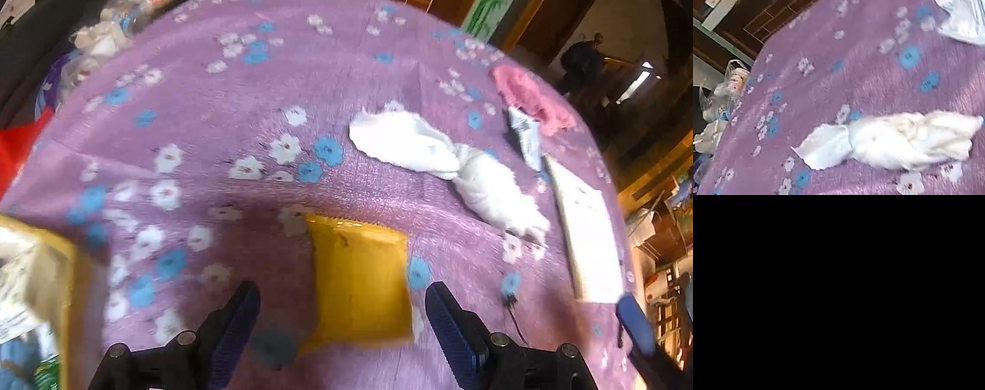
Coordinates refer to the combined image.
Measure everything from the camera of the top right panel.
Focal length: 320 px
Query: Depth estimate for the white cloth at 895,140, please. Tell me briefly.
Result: About 236 mm from the camera.
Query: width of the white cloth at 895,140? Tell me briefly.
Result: About 43 mm across.
